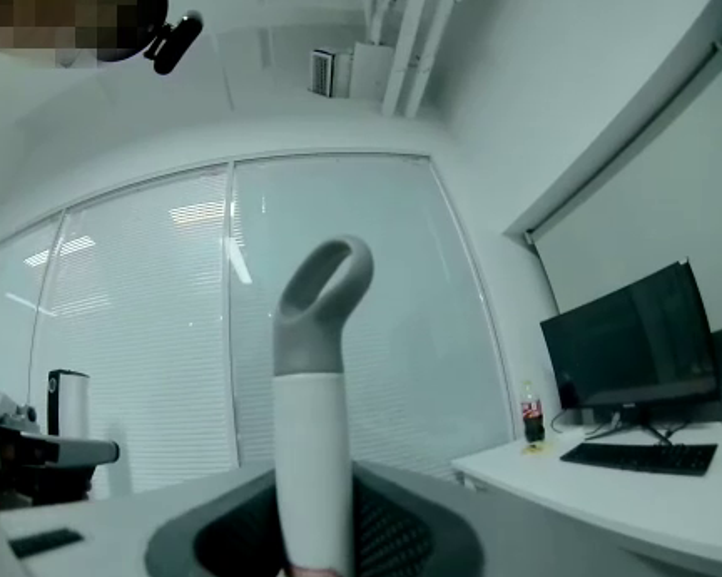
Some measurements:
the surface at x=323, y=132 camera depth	145.2 cm
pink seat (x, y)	No pink seat in view
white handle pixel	x=313, y=413
